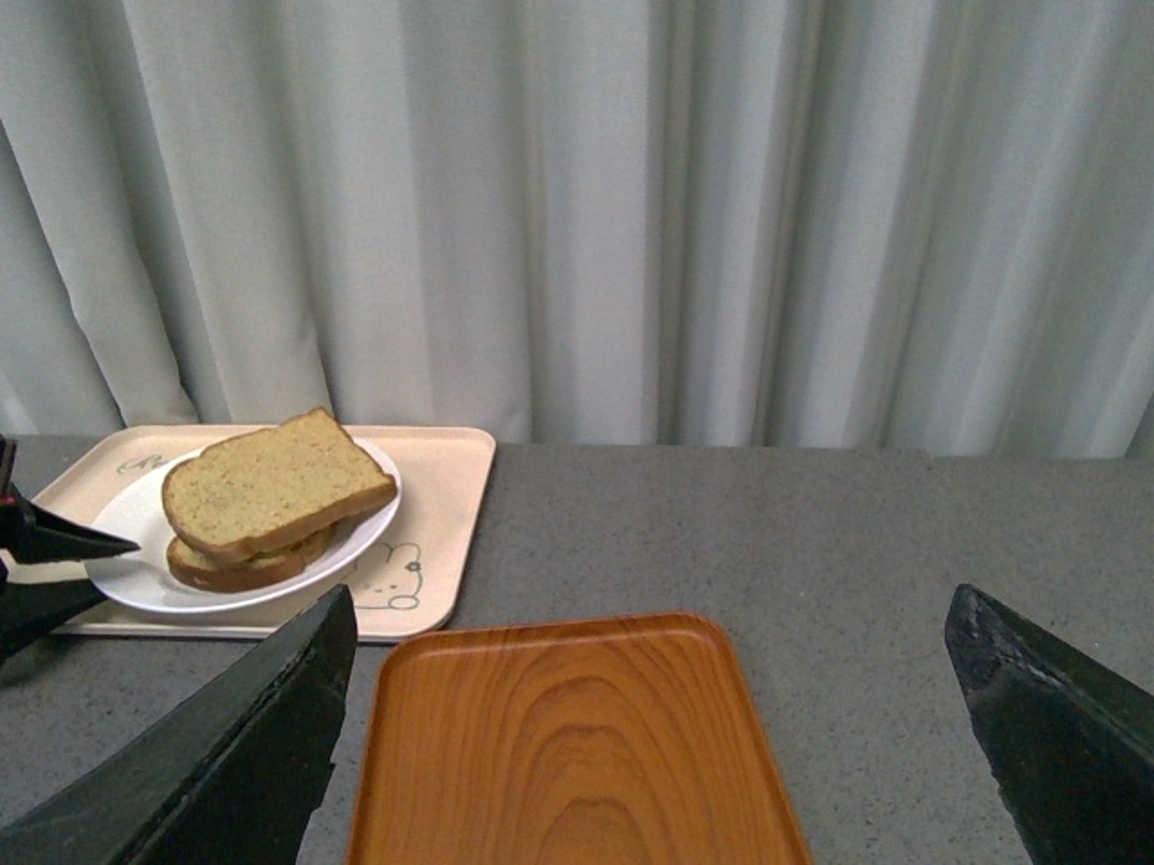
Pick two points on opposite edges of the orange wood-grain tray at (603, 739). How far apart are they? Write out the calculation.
Real size ≈ 22.1 cm
Edge pixels: (366, 738), (765, 738)
Size in pixels = 765 - 366 = 399 px
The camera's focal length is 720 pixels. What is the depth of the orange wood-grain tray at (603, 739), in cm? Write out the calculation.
Depth = focal length × real size / size in pixels = 720 × 22.1 / 399 = 39.9 cm
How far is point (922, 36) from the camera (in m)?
0.520
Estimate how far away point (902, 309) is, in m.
0.637
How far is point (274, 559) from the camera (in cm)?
48.3
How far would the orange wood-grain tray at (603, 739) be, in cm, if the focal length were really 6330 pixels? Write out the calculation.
Depth = focal length × real size / size in pixels = 6330 × 22.1 / 399 = 350.6 cm
